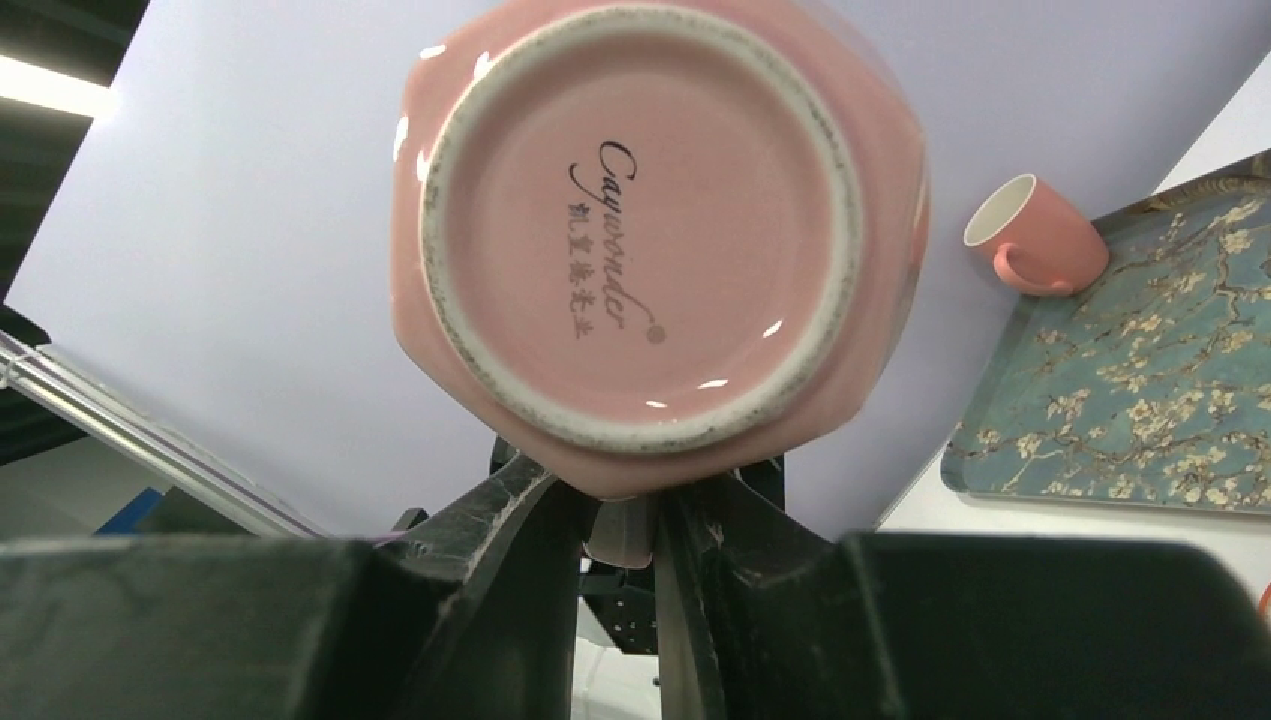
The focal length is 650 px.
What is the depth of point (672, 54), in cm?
7.0
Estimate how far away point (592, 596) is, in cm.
34.7
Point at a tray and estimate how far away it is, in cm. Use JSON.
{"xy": [1118, 413], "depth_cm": 47.3}
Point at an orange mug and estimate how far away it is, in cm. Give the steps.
Position in the image: (1030, 233)
Edges: (989, 197), (1084, 288)
Size in pixels = √((1084 - 989)² + (288 - 197)²) = 132 px
True size ≈ 12.2 cm
Distance from the camera = focal length · true size / size in pixels = 650 · 12.2 / 132 = 60.1 cm
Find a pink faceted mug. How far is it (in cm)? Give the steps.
Position in the image: (660, 161)
Edges: (391, 249), (922, 249)
Size in pixels = 922 - 391 = 531 px
True size ≈ 6.5 cm
Distance from the camera = focal length · true size / size in pixels = 650 · 6.5 / 531 = 8.0 cm
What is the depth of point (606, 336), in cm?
7.6
